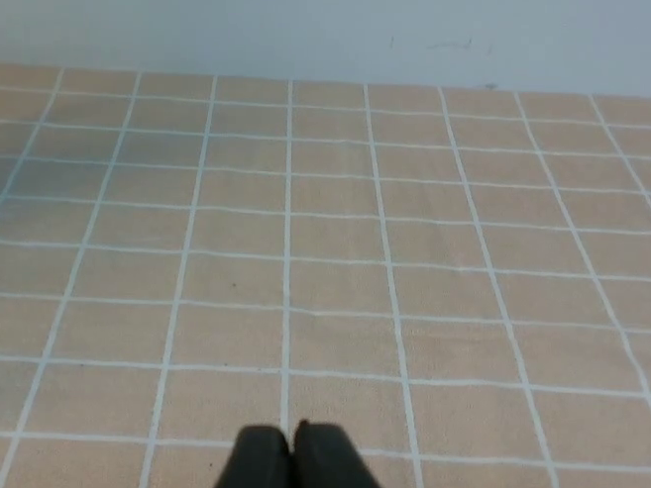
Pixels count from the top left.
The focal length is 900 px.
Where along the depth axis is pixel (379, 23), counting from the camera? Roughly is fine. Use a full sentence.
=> From the viewpoint of this photo, pixel (379, 23) is 59 cm away.
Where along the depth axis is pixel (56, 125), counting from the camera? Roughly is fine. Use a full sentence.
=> From the viewpoint of this photo, pixel (56, 125) is 53 cm away.
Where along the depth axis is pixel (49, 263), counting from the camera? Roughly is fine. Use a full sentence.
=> From the viewpoint of this photo, pixel (49, 263) is 42 cm away.
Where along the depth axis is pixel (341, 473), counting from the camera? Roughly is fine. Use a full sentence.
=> From the viewpoint of this photo, pixel (341, 473) is 10 cm away.
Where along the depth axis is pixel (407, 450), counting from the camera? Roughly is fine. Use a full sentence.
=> From the viewpoint of this photo, pixel (407, 450) is 35 cm away.
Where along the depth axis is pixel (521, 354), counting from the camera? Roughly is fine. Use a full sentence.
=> From the viewpoint of this photo, pixel (521, 354) is 40 cm away.
